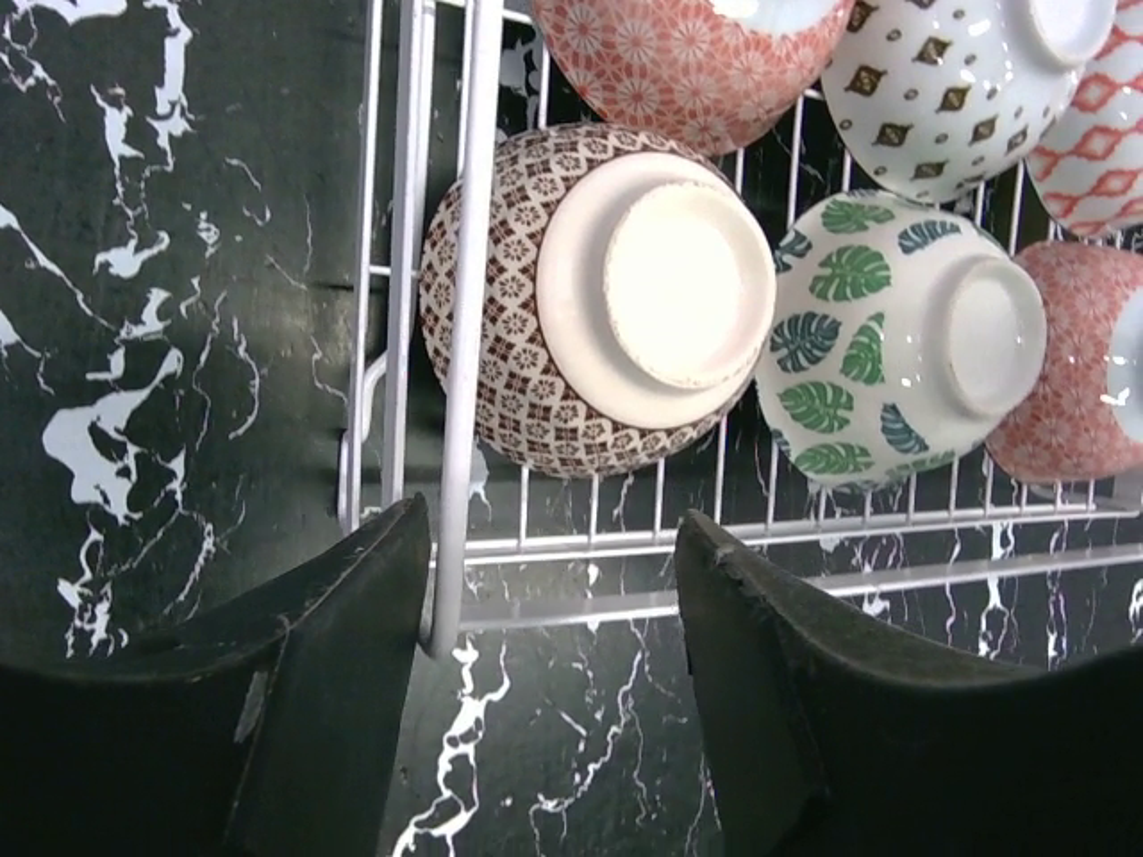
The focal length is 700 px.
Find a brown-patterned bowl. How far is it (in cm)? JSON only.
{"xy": [629, 290], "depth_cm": 17.3}
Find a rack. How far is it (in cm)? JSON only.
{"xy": [1054, 504], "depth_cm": 40.8}
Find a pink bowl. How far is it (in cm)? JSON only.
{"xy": [700, 72], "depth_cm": 20.5}
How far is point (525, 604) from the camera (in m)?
0.285
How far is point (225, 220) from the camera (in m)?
0.230
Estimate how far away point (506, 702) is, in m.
0.287
